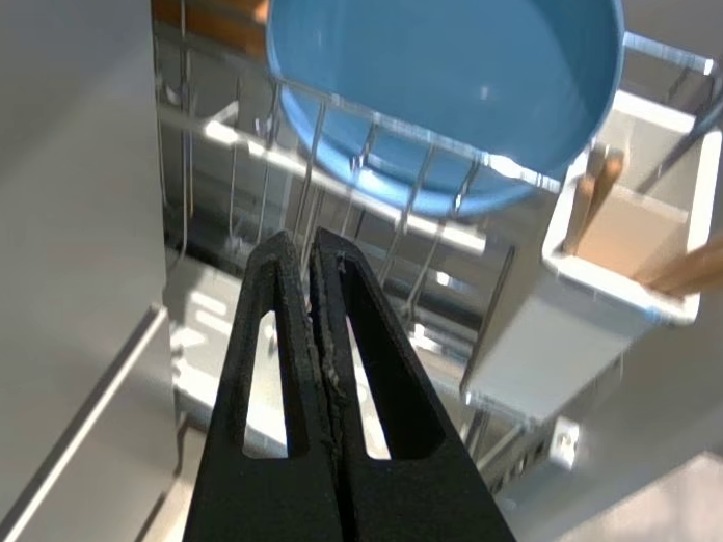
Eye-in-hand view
Estimate how far the spot at (118, 442) lies from the plate @ (444, 51) in the physical scene.
A: 557 millimeters B: 358 millimeters
Answer:
B: 358 millimeters
Find the distance between the plate @ (444, 51) and the camera.
A: 439 millimeters B: 840 millimeters
Answer:
A: 439 millimeters
Compute the depth of the spot at (672, 158) in camera coordinates.
A: 246 millimeters B: 786 millimeters C: 440 millimeters
Answer:
C: 440 millimeters
distance the spot at (363, 210) and the spot at (438, 99)
A: 96 millimeters B: 185 millimeters
Answer:
A: 96 millimeters
Give the depth of the spot at (536, 147) relative to the camera.
A: 726 millimeters B: 435 millimeters
Answer:
B: 435 millimeters
Camera distance of the spot at (363, 210)?
A: 57 millimeters B: 118 millimeters C: 502 millimeters D: 243 millimeters
Answer:
C: 502 millimeters
The spot at (672, 158) and the spot at (383, 215): distance?
A: 311 millimeters B: 180 millimeters C: 104 millimeters
Answer:
B: 180 millimeters
Let me know the depth of the spot at (115, 451).
A: 488 millimeters B: 870 millimeters
Answer:
A: 488 millimeters
